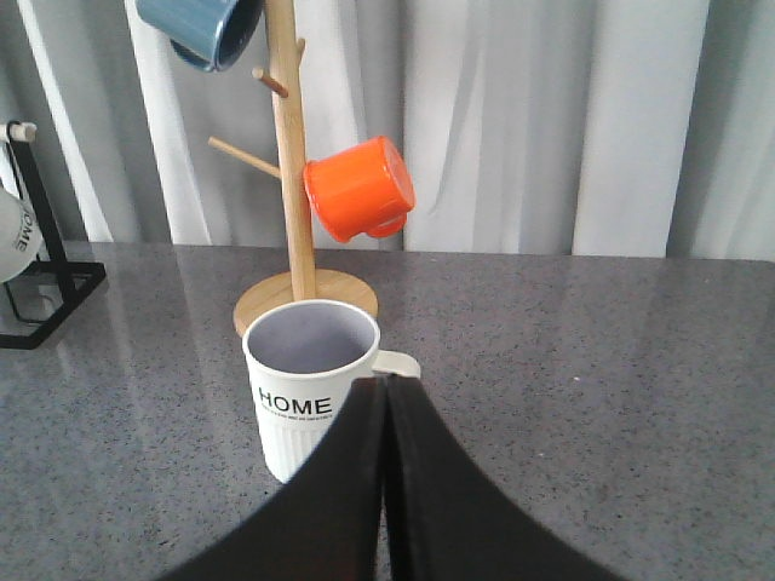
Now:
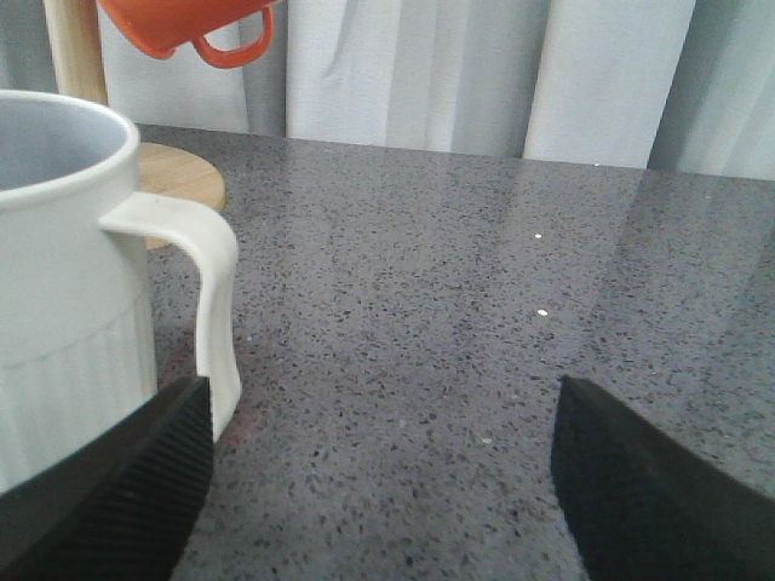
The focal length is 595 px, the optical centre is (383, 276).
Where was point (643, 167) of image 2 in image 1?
[662, 256]
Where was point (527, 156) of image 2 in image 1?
[575, 251]
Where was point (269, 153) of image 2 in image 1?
[396, 265]
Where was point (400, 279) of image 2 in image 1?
[489, 358]
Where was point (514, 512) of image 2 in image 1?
[553, 489]
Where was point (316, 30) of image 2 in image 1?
[424, 186]
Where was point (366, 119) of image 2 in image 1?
[458, 235]
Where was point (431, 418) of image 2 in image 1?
[511, 443]
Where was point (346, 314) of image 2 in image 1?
[460, 383]
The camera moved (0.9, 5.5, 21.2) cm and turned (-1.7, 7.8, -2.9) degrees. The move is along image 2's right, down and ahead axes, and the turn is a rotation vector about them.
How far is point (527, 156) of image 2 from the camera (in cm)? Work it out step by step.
Same point in image 1: (575, 251)
Lens distortion: small
Corrected for the turn = (575, 251) rotated by (1.7, -7.8, 2.9) degrees = (490, 242)
Disparity in y = 242 - 156 = 86 px
Pixels from centre = 242 - 276 = -34 px
Depth = (focal length · move down - pixels from centre · move ahead) / disparity = (595 · 5.5 - (-34) · 21.2) / 86 = (3272.5 - (-720.8)) / 86 = 3993.3 / 86 = 46.4 cm
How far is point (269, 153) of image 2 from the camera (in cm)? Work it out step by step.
Same point in image 1: (396, 265)
Lens distortion: small
Corrected for the turn = (396, 265) rotated by (1.7, -7.8, 2.9) degrees = (316, 246)
Disparity in y = 246 - 153 = 93 px
Pixels from centre = 246 - 276 = -30 px
Depth = (focal length · move down - pixels from centre · move ahead) / disparity = (595 · 5.5 - (-30) · 21.2) / 93 = (3272.5 - (-636)) / 93 = 3908.5 / 93 = 42.0 cm
